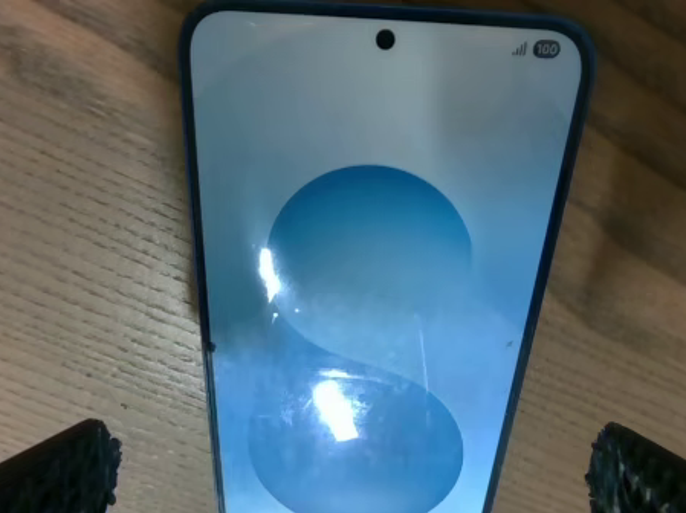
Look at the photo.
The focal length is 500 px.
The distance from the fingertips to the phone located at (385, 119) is 0.06 meters.
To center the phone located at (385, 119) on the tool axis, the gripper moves 0.01 meters to the right and 0.06 meters up.
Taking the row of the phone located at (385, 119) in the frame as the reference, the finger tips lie below it.
